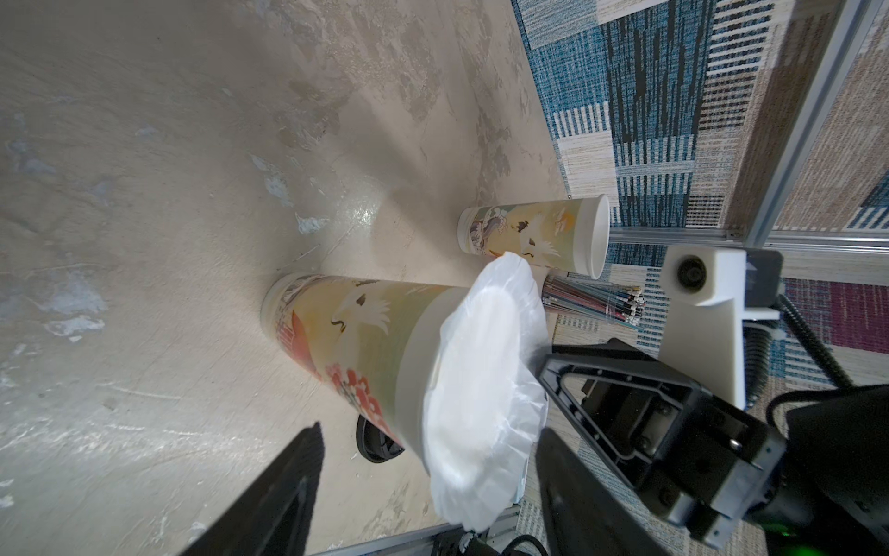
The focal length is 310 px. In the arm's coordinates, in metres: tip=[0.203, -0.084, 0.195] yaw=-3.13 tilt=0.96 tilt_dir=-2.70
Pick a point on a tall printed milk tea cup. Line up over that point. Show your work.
Tall printed milk tea cup: at (366, 332)
Where the gripper would land: (211, 331)
Error right in the picture ≈ 0.020 m
Error up in the picture ≈ 0.019 m
Picture right, in the arm's axes = (cos(yaw), sin(yaw)) = (cos(-3.13), sin(-3.13)) = (-1.000, -0.012)
Picture up, in the arm's axes = (-sin(yaw), cos(yaw)) = (0.012, -1.000)
Move = error right · picture right + error up · picture up = 0.020 · (-1.000, -0.012) + 0.019 · (0.012, -1.000) = (-0.020, -0.019) m
New position = tip + move = (0.203, -0.084) + (-0.020, -0.019) = (0.183, -0.103) m
Distance to move = √((-0.020)² + (-0.019)²) = 0.028 m
Lined up before the move (within 0.02 m)? 0.028 ≥ 0.02, so no
